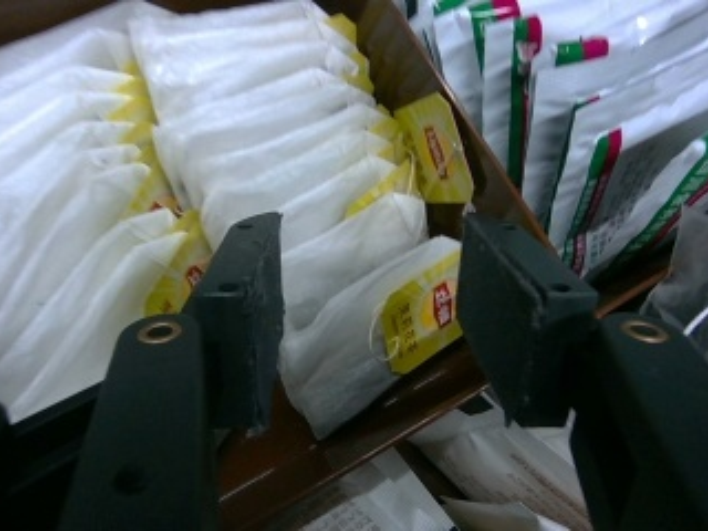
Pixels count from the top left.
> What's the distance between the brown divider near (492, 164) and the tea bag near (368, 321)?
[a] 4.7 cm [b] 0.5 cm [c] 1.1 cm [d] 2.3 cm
a
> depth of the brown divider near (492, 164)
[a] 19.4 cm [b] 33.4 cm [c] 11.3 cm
c
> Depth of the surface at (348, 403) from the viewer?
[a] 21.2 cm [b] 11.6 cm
b
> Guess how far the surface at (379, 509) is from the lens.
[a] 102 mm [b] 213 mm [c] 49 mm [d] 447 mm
a
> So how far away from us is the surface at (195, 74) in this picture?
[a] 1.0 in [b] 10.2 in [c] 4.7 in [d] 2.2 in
c
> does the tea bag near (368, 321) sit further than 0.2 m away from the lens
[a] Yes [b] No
b
